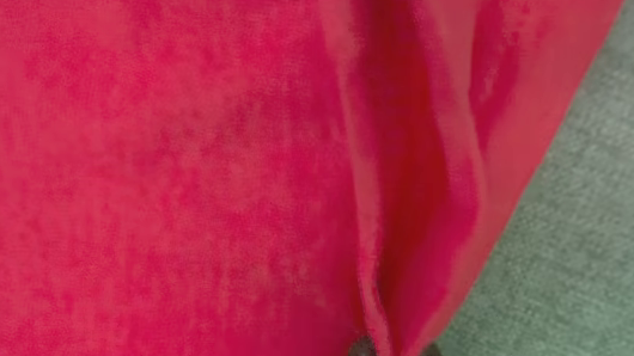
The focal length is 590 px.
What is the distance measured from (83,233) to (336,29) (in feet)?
0.165

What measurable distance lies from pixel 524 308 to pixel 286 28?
2.21 inches

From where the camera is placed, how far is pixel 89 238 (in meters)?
0.096

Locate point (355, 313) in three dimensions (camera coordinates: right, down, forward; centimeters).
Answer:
(0.6, 2.1, 8.9)

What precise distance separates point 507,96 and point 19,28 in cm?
7.4

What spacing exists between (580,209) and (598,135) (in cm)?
1.2

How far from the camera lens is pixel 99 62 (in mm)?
95

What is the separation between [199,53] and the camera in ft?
0.304

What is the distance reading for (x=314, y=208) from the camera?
0.090 meters

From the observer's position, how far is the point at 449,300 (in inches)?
3.25

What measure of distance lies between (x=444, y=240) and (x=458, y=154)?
13 mm

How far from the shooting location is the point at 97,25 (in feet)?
0.313

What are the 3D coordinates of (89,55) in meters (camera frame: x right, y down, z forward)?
(-0.034, -0.018, 0.096)

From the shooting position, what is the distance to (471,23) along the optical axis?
0.279 ft

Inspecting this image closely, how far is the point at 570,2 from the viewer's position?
8.3 cm

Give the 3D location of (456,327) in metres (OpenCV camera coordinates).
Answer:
(0.022, 0.024, 0.091)

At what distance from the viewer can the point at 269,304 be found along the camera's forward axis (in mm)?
91
